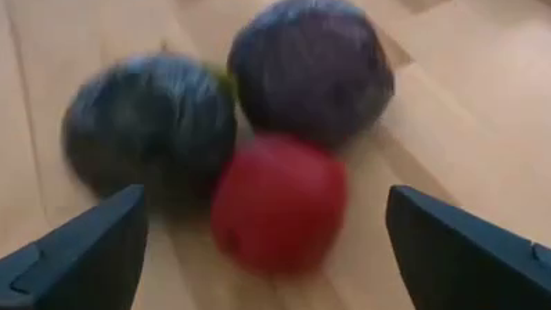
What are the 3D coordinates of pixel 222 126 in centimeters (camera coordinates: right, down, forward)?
(-1.9, -1.0, 15.7)

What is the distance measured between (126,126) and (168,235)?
5.1 centimetres

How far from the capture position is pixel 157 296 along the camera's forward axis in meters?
0.162

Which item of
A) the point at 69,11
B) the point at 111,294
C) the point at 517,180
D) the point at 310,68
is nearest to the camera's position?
the point at 111,294

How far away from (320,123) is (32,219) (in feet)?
0.411

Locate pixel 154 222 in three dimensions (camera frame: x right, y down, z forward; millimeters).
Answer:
(-49, 27, 179)

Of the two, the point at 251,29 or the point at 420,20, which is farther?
the point at 420,20

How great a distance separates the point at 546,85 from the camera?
20.8 centimetres

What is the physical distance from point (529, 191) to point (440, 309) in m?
0.112

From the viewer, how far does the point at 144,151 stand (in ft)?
0.484

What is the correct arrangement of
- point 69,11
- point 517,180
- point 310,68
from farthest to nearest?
point 69,11 → point 517,180 → point 310,68

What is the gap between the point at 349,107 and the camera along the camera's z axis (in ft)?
0.546

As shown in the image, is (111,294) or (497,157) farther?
(497,157)

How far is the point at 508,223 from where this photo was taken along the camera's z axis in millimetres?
173

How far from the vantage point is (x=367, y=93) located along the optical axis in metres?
0.168

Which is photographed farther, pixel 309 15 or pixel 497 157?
pixel 497 157

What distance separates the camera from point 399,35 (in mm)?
230

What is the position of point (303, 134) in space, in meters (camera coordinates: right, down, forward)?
(0.010, -0.008, 0.168)

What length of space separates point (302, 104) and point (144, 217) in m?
0.081

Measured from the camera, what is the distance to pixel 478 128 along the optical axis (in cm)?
19.7

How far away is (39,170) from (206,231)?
3.36 inches

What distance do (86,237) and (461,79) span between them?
18.8 cm

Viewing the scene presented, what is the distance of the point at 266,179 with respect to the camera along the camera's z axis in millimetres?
138
